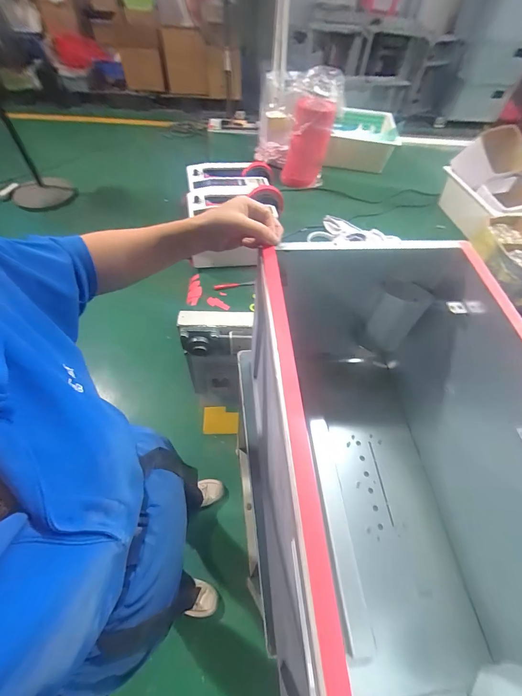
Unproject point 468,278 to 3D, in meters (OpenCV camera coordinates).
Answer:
(0.313, -0.104, 0.465)

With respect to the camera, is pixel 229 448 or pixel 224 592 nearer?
pixel 224 592

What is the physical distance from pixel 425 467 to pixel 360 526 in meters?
0.166

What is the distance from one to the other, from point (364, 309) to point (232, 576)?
0.996 meters

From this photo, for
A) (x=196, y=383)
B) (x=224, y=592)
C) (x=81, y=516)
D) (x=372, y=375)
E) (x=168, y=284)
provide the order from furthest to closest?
(x=224, y=592) → (x=196, y=383) → (x=168, y=284) → (x=372, y=375) → (x=81, y=516)

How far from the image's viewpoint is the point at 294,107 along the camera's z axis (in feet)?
3.628

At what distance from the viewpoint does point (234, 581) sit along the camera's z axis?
101.3 cm

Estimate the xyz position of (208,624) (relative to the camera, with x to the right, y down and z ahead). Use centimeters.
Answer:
(-21.4, 112.1, 125.0)

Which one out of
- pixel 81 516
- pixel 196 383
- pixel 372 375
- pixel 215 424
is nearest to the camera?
pixel 81 516

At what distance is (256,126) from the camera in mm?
1258

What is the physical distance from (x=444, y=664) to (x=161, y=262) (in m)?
0.671

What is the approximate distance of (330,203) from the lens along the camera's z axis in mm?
1087

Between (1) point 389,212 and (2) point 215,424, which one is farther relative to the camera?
(2) point 215,424

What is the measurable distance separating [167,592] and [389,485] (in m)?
0.391

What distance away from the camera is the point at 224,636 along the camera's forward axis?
123.9 centimetres

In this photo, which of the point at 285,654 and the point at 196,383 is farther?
the point at 196,383

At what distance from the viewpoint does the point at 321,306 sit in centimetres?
53.5

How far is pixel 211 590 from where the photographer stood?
39.34 inches

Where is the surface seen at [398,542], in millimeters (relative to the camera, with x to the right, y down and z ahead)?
(225, 318, 503)

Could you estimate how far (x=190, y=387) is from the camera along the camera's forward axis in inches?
36.12

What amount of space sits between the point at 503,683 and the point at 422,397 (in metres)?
0.403

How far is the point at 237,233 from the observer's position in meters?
0.389

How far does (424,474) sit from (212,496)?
817 millimetres
